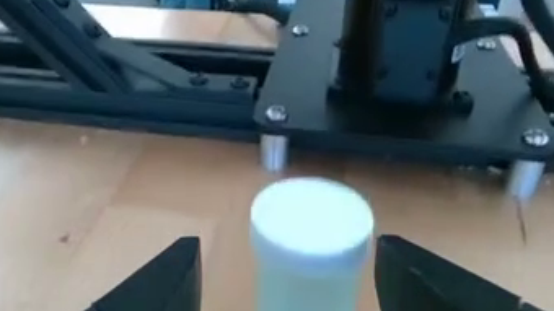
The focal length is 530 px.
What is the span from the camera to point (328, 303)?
0.11 meters

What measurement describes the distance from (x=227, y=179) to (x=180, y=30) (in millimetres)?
194

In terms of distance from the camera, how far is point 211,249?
188mm

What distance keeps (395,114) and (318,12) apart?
136mm

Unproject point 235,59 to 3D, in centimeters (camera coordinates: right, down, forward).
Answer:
(-2.3, -5.2, 28.8)

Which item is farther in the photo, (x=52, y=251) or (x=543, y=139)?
(x=543, y=139)

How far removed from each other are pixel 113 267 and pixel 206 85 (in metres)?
0.10

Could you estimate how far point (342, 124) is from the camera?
22.2 cm

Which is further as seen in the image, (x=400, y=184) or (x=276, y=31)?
(x=276, y=31)

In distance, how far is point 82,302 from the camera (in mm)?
165

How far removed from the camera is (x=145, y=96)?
250 millimetres

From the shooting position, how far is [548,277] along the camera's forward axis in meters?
0.18

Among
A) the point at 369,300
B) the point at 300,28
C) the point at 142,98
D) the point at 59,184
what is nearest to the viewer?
the point at 369,300

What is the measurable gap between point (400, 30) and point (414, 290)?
0.15m

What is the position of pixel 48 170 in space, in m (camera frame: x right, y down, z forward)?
(-0.102, 0.007, 0.228)

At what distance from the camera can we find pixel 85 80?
24.8 cm

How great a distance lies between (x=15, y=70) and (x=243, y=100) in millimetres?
125

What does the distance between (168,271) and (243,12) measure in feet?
1.18

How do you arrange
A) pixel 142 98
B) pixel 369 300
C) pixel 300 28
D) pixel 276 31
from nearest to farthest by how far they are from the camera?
pixel 369 300 < pixel 142 98 < pixel 300 28 < pixel 276 31

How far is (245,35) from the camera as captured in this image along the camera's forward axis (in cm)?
38.0

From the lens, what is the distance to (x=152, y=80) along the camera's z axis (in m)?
0.25

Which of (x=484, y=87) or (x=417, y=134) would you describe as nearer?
(x=417, y=134)

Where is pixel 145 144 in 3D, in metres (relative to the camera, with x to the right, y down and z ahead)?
(-0.063, -0.005, 0.249)
